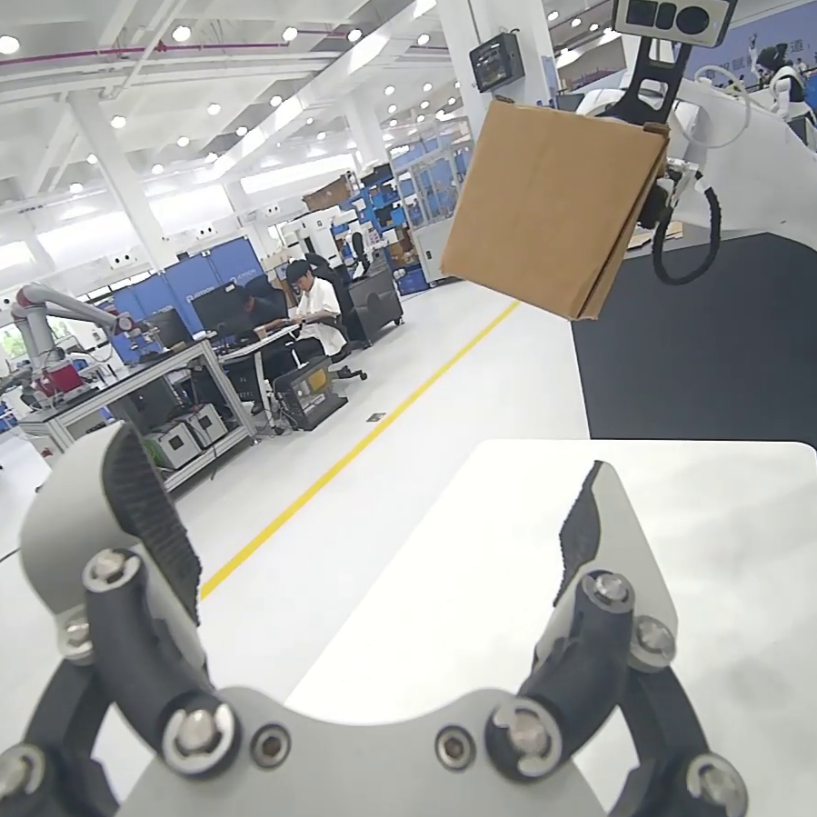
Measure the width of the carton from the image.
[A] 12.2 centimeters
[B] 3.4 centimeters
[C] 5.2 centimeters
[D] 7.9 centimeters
D

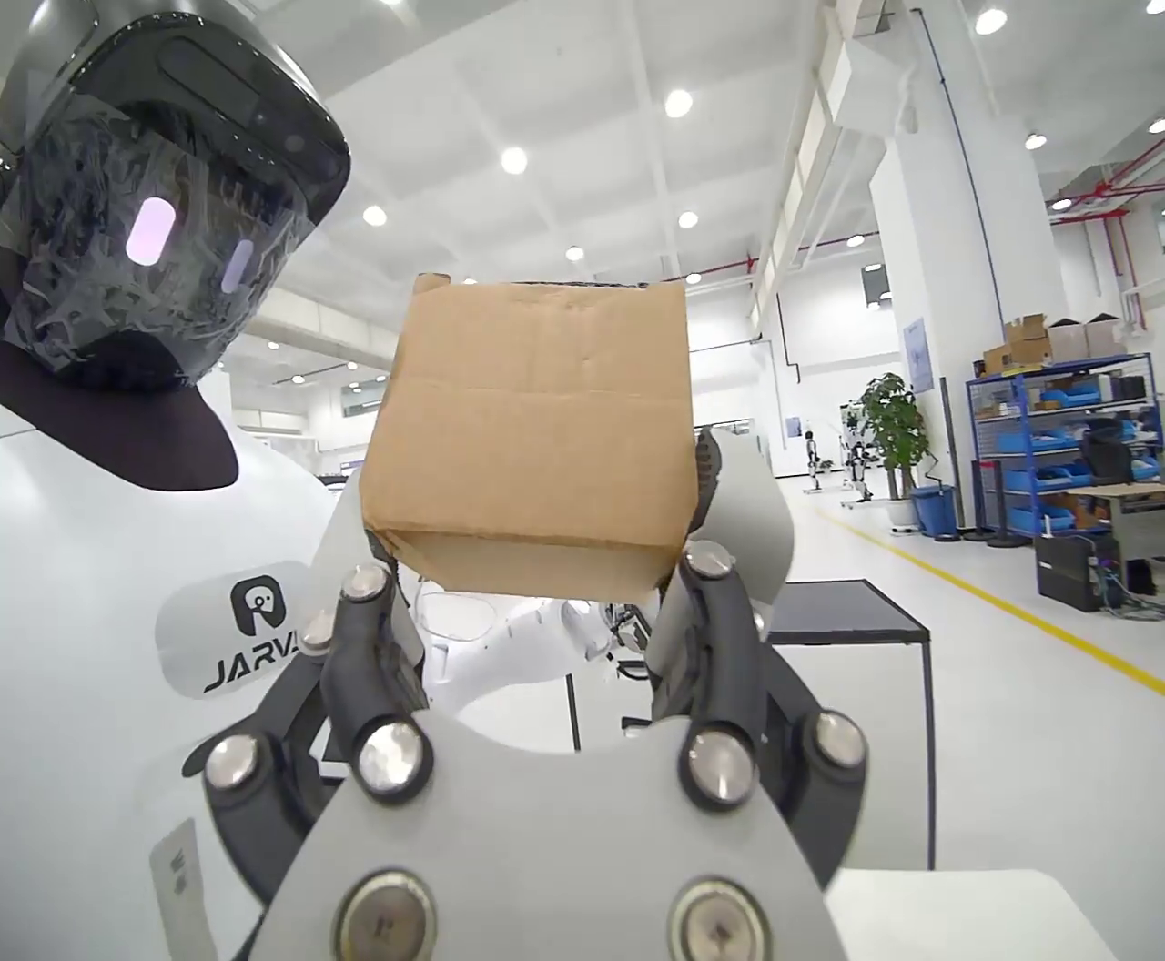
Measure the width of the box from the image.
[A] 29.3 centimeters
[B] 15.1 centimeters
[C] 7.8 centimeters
C

